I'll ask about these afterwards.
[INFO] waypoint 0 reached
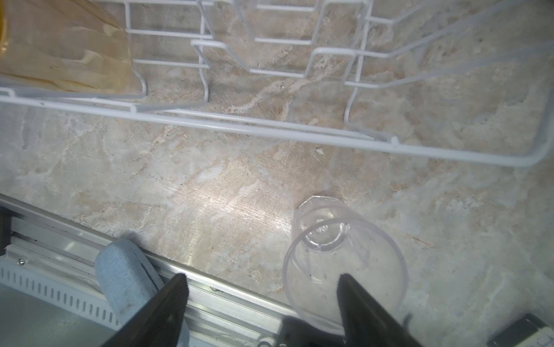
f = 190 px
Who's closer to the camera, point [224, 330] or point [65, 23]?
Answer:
Closer: point [65, 23]
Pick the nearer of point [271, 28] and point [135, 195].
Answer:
It's point [271, 28].
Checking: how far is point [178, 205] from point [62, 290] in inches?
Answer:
Looks like 9.3 inches.
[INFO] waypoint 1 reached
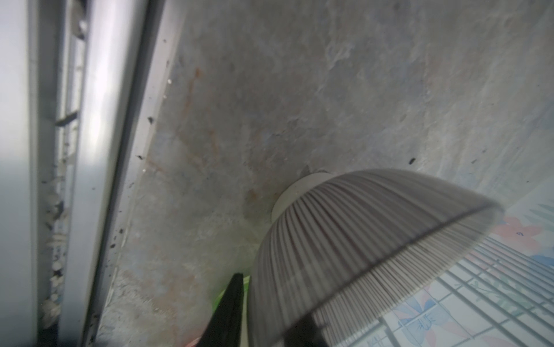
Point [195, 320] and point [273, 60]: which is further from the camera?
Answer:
Point [195, 320], by depth.
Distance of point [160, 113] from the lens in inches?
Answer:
It's roughly 2.6 inches from the lens.
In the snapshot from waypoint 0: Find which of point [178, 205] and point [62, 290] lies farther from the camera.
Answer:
Point [62, 290], I'd say.
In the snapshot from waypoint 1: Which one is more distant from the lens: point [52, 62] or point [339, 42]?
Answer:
The more distant is point [339, 42].
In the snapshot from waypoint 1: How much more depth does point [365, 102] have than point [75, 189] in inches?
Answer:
1.0 inches farther.
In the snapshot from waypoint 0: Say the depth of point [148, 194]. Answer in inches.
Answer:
Close to 9.7 inches.
